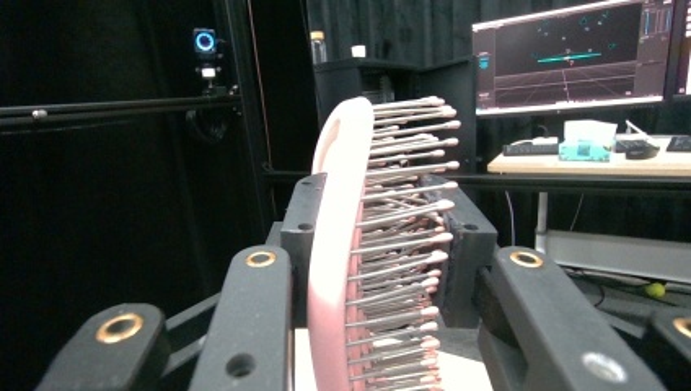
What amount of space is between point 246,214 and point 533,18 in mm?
1336

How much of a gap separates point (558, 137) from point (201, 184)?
138.3 centimetres

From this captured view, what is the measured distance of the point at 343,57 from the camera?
7.004ft

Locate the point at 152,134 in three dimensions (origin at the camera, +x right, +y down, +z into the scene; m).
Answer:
(-0.636, -0.202, 1.165)

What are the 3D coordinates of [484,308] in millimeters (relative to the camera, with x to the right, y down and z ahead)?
(30, 25, 77)

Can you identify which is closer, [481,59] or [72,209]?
[72,209]

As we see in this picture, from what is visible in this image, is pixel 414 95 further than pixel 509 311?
Yes

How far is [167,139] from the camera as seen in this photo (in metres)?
1.211

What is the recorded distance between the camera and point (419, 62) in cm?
195.2

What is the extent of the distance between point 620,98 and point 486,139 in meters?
0.633

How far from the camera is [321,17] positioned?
212.1 centimetres

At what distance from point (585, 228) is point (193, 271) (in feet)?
5.559

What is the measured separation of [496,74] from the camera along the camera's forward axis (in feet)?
4.459

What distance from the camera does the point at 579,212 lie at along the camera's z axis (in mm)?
1553

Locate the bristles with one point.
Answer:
(391, 245)

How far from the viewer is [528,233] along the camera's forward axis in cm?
152.5

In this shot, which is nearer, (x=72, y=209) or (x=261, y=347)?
(x=261, y=347)

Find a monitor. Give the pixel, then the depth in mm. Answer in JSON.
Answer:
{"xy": [572, 56], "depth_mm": 1242}

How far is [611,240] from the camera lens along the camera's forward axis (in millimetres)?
1386
